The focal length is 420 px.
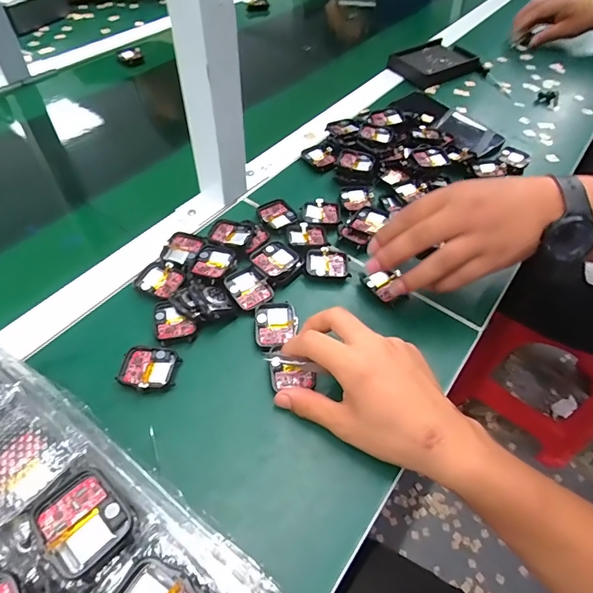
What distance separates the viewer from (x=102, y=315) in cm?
37.4

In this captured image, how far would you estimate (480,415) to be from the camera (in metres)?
1.135

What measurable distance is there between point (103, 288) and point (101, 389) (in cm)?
10.6

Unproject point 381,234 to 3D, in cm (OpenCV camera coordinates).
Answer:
(8.1, -6.0, 39.9)

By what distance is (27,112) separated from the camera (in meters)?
0.661

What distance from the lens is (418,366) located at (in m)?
0.313

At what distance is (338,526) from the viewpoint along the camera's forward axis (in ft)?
0.952

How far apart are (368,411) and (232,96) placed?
12.27 inches

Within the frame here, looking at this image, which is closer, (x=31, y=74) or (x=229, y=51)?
(x=229, y=51)

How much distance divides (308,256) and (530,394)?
1.058 m

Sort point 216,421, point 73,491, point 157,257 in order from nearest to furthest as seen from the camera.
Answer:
point 73,491
point 216,421
point 157,257

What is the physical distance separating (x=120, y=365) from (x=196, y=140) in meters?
0.239

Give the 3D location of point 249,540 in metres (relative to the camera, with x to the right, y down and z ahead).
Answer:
(-0.032, 0.165, 0.283)

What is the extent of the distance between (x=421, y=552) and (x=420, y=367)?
30.90 inches

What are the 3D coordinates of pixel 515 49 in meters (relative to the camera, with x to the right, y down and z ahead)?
(0.406, -0.457, 0.773)

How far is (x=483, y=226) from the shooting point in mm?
344

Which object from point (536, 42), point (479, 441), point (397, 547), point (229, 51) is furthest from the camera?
point (397, 547)

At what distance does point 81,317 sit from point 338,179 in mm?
325

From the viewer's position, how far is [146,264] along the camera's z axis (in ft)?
1.342

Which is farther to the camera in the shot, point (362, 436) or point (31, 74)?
point (31, 74)

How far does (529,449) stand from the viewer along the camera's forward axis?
107.7cm

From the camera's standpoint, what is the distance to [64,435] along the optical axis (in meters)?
0.233

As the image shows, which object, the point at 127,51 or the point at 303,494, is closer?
the point at 303,494
